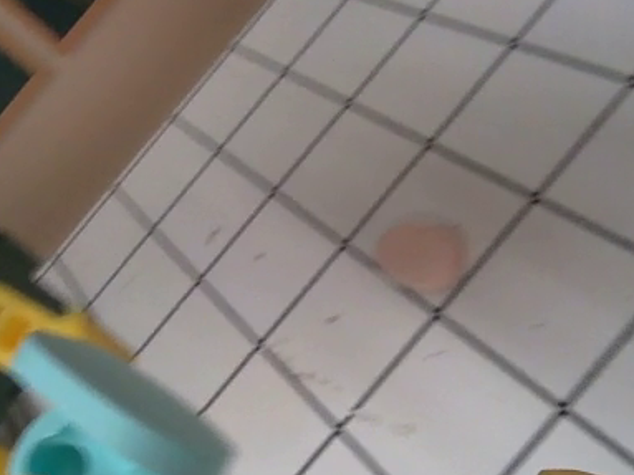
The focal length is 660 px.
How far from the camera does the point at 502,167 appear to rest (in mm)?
463

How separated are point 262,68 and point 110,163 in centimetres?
20.8

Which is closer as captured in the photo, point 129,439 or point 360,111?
point 129,439

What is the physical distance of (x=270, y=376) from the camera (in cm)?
47.7

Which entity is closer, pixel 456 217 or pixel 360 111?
pixel 456 217

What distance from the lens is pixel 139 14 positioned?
0.72m

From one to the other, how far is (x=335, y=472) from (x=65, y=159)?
0.49 meters

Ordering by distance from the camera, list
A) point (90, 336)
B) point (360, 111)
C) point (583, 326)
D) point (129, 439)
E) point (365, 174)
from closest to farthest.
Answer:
point (129, 439) < point (90, 336) < point (583, 326) < point (365, 174) < point (360, 111)

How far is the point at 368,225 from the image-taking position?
1.640ft

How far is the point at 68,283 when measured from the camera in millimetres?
664

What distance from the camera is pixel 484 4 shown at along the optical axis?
549mm

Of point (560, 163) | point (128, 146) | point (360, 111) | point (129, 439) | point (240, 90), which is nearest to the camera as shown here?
point (129, 439)

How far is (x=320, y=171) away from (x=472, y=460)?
10.59 inches

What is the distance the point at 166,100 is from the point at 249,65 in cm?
11.2

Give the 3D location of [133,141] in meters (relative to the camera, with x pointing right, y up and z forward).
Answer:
(-0.206, 0.107, 0.725)

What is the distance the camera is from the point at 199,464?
0.439 feet

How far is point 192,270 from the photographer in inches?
22.66

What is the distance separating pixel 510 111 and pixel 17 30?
48.9 cm

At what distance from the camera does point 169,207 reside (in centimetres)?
63.5

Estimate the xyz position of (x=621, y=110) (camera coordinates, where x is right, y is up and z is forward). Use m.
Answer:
(0.197, 0.083, 0.439)

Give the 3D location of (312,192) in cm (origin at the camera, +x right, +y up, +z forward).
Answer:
(-0.5, 3.7, 54.5)

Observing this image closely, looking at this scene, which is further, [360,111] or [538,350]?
[360,111]

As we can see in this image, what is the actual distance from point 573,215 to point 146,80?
513 mm
